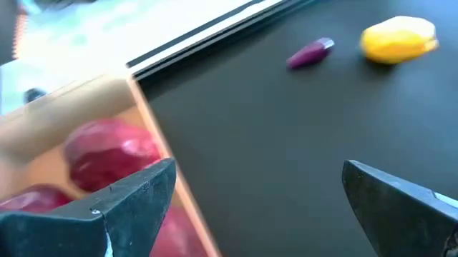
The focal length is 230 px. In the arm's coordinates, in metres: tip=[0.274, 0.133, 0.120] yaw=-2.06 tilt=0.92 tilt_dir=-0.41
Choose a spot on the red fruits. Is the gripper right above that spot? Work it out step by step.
Red fruits: pixel (111, 154)
Where the gripper would land: (258, 227)
Gap right in the picture ≈ -0.132 m
Gap up in the picture ≈ 0.057 m
Picture right, in the arm's axes = (cos(yaw), sin(yaw)) = (cos(-2.06), sin(-2.06)) = (-0.470, -0.883)
Picture up, in the arm's axes = (-sin(yaw), cos(yaw)) = (0.883, -0.470)
Move = gap right × picture right + gap up × picture up = -0.132 × (-0.470, -0.883) + 0.057 × (0.883, -0.470) = (0.112, 0.090) m
Target = tip + move = (0.274, 0.133) + (0.112, 0.090) = (0.386, 0.223) m
Distance to move = √(0.112² + 0.090²) = 0.144 m
Lined up (within 0.02 m)? 0.144 ≥ 0.02, so no
